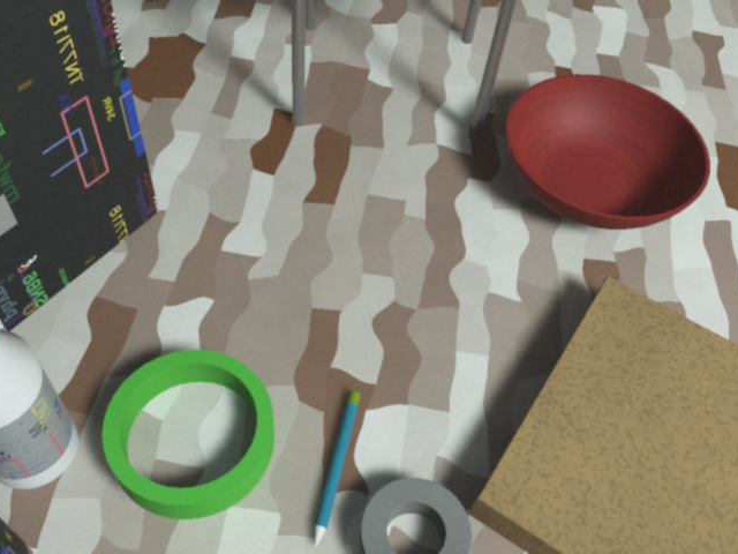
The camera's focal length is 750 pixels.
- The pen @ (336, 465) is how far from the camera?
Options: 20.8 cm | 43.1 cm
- 43.1 cm
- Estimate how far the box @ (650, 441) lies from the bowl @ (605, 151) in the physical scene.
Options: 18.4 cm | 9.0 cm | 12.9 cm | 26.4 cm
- 26.4 cm
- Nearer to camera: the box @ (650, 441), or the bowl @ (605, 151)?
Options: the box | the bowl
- the box
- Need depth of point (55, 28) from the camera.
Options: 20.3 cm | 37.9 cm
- 37.9 cm
